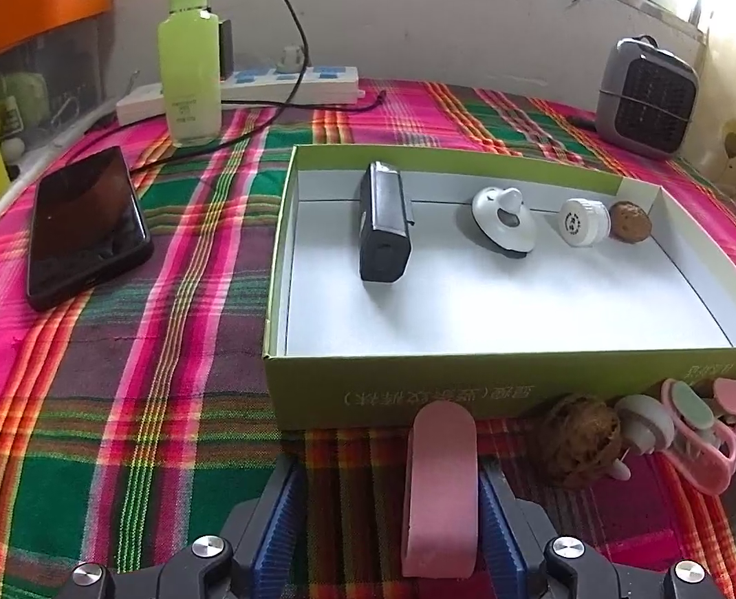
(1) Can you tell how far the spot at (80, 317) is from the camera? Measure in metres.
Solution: 0.165 m
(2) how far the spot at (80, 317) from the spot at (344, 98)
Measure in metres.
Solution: 0.319 m
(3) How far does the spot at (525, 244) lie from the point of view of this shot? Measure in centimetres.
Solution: 20.3 cm
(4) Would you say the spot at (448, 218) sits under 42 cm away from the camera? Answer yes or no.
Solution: yes
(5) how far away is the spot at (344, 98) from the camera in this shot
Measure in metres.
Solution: 0.386 m
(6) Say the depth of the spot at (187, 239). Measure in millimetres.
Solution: 210 mm
